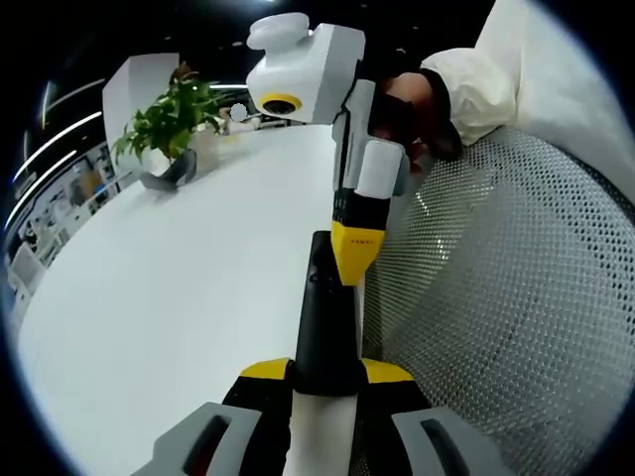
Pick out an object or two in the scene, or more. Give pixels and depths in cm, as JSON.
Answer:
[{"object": "potted plant", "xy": [171, 123], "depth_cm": 35.1}, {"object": "white worktop", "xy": [179, 297], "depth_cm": 16.2}, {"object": "black remote", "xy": [323, 317], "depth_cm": 12.3}]

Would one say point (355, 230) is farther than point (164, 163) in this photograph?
No

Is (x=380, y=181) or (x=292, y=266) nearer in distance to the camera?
(x=380, y=181)

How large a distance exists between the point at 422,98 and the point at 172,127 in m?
0.59

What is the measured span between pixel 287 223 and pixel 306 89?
16.8 cm

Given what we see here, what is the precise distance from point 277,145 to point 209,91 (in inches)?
12.53

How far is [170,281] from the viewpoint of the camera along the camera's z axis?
17.9 cm

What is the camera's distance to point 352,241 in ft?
0.38

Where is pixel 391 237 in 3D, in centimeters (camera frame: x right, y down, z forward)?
(6.2, -1.6, 20.0)

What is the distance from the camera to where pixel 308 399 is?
0.10 m

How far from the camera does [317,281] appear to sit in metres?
0.15

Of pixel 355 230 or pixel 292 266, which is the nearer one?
pixel 355 230

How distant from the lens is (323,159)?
18.40 inches

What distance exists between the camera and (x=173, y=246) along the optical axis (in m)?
0.23

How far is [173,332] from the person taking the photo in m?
0.13

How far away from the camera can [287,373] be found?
8.6 cm

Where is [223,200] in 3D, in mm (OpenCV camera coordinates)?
(-177, -90, 316)

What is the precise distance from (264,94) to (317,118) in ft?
0.14
